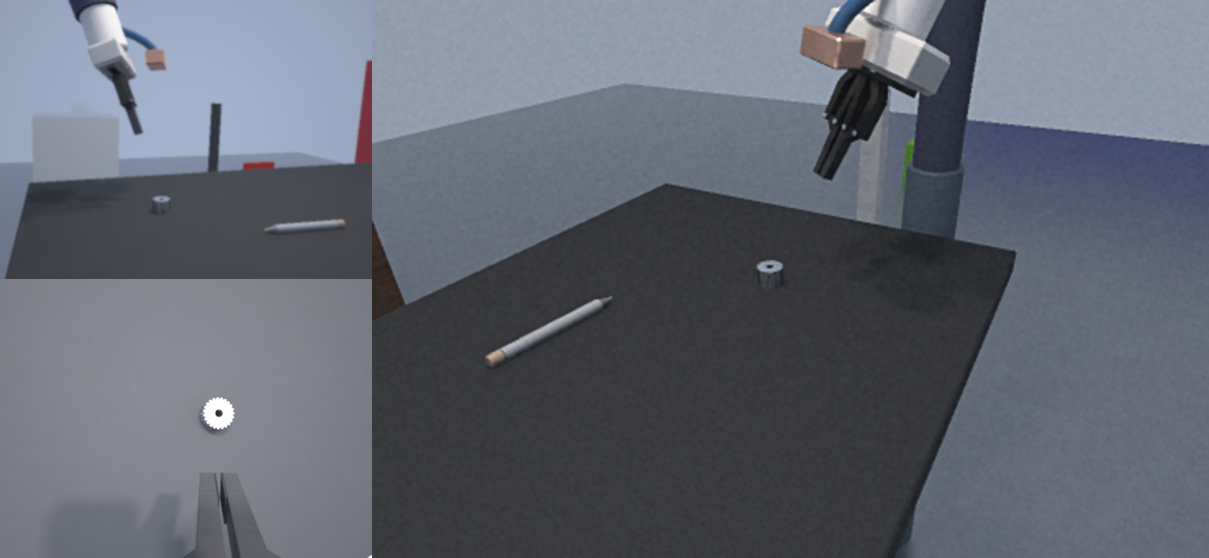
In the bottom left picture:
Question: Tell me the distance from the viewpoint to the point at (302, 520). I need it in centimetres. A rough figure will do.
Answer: 24 centimetres

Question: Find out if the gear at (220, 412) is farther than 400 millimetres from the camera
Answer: no

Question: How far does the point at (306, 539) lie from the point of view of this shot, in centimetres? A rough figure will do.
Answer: 24 centimetres

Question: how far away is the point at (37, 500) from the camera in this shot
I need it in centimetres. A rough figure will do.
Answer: 21 centimetres

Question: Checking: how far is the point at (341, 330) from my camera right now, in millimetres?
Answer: 266 millimetres

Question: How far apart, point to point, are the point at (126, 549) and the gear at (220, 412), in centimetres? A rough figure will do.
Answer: 15 centimetres

